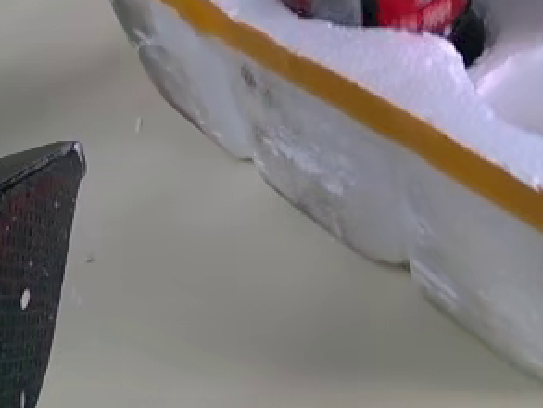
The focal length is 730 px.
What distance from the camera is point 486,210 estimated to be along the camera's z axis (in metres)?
0.181

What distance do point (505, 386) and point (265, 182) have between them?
116 mm

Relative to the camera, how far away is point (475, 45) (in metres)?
0.227

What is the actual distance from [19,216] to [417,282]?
0.187 meters

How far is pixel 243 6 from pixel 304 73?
0.033 m

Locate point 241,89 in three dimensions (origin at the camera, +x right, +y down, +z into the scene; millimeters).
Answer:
(-10, -39, 245)

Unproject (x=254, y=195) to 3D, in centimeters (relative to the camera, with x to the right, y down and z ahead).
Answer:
(-0.7, -0.4, 29.6)

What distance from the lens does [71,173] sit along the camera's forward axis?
0.097 metres

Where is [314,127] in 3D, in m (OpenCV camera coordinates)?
(0.013, -0.024, 0.223)

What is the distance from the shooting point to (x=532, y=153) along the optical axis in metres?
0.162

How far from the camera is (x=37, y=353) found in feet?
0.272

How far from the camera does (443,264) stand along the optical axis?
0.221 metres

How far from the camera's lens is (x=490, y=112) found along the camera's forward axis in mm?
175

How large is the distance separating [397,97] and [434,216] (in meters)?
0.040

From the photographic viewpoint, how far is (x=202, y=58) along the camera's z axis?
0.250m

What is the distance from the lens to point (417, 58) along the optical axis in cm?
19.3
